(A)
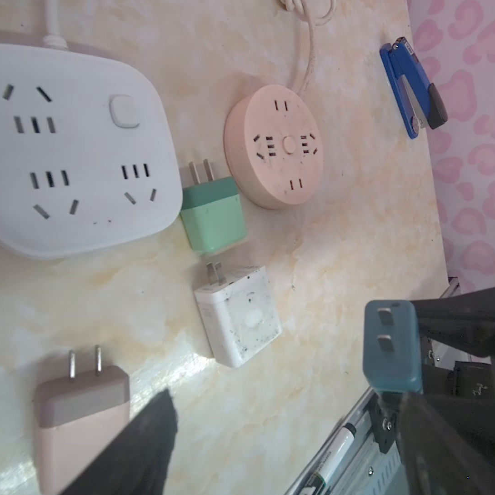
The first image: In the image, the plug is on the left.
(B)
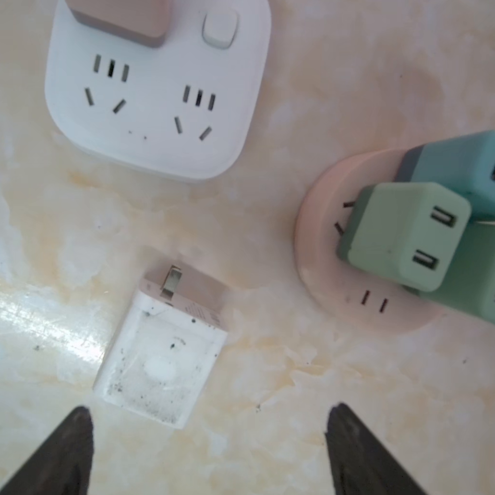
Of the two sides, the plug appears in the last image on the right.
